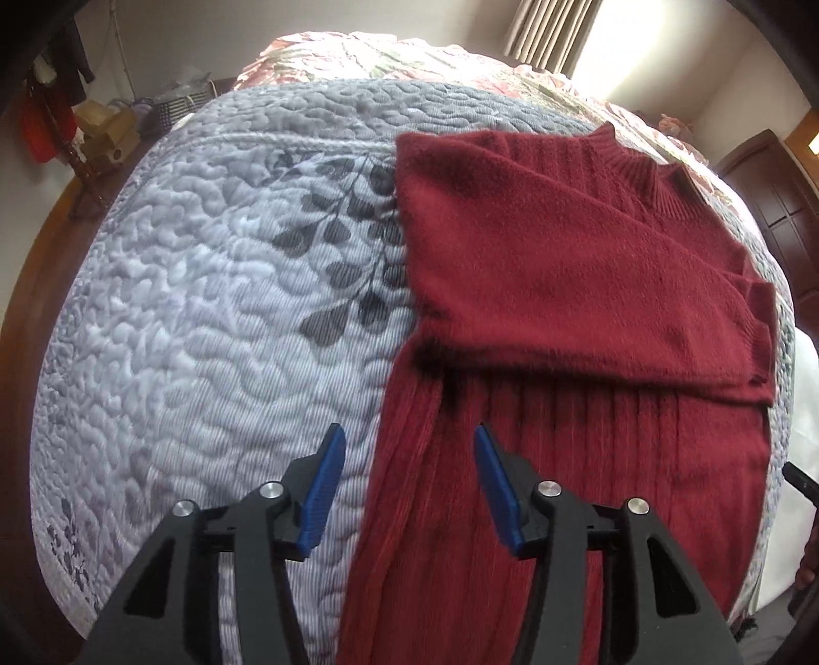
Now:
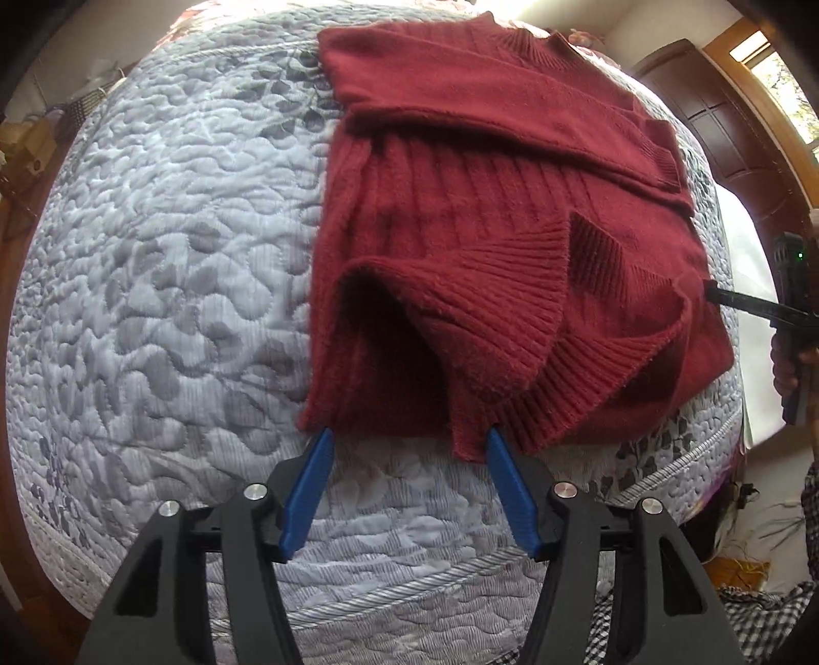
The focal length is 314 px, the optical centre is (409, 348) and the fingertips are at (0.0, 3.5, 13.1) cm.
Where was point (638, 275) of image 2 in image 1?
[693, 520]
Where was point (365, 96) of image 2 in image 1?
[446, 305]
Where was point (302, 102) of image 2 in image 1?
[363, 268]
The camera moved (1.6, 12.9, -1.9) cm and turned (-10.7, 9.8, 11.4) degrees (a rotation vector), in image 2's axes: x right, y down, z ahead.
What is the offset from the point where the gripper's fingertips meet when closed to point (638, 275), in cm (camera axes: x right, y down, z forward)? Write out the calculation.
Match in image 1: (693, 520)
Lens distortion: too large to triangulate
Depth by eye ≈ 22.1 cm
Right of the camera ≈ 20.5 cm
Down from the camera ≈ -6.5 cm
Offset = (right, down, depth) - fingertips = (20.5, -6.5, 22.1) - (0.0, 3.5, 13.1) = (20.5, -10.0, 9.0) cm
Would closing now pinch that exact spot? no
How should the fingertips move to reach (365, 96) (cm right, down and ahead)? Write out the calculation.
Match in image 1: (446, 305)
Lens distortion: too large to triangulate
Depth by eye ≈ 17.0 cm
Right of the camera ≈ -3.2 cm
Down from the camera ≈ -18.1 cm
Offset = (right, down, depth) - fingertips = (-3.2, -18.1, 17.0) - (0.0, 3.5, 13.1) = (-3.2, -21.6, 3.9) cm
Would closing now pinch that exact spot? no
